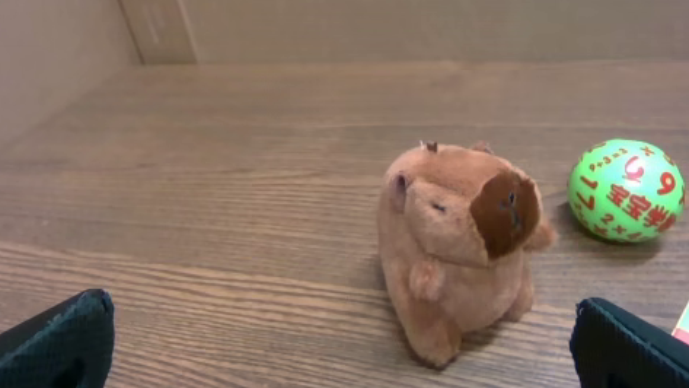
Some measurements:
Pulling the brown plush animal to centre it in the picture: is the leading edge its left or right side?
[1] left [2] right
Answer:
[1] left
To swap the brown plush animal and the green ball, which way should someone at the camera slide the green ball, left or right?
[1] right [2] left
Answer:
[2] left
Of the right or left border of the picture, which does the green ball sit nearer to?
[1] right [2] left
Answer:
[1] right
